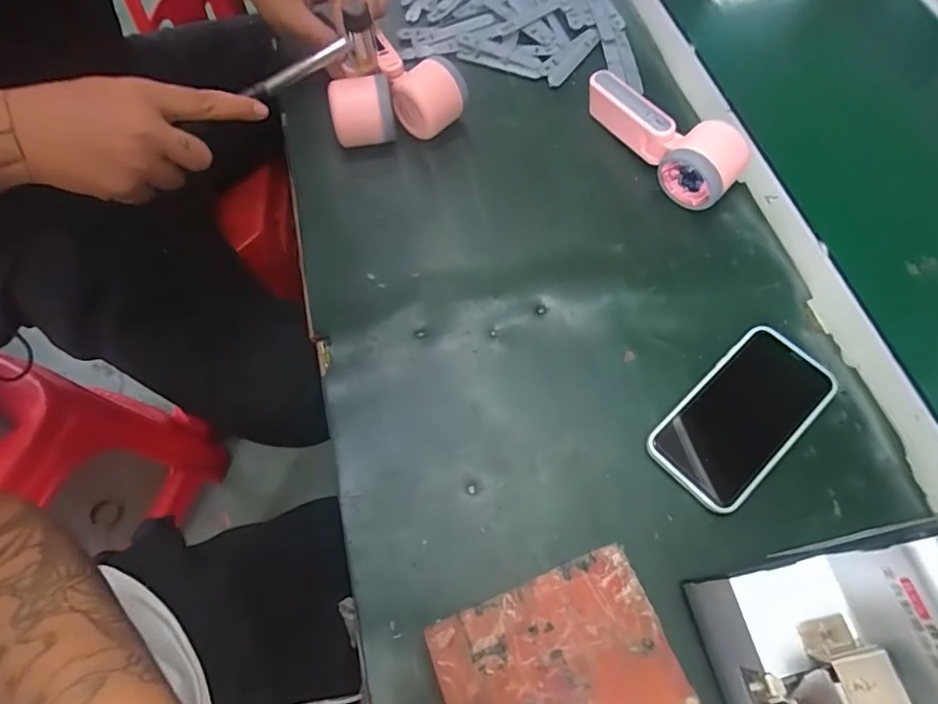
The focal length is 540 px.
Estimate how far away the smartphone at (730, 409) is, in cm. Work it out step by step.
Edge pixels: (800, 349), (682, 485)
Physical size parallel to the image plane: about 13.5 cm
Size in the image = sqrt((800 - 682)^2 + (485 - 349)^2) = 180 px
Depth = focal length * physical size / size in the image = 540 * 13.5 / 180 = 40.5 cm
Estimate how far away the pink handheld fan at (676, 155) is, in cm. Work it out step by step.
Edge pixels: (595, 71), (722, 196)
Physical size parallel to the image plane: about 16.5 cm
Size in the image = sqrt((722 - 595)^2 + (196 - 71)^2) = 178 px
Depth = focal length * physical size / size in the image = 540 * 16.5 / 178 = 50.1 cm
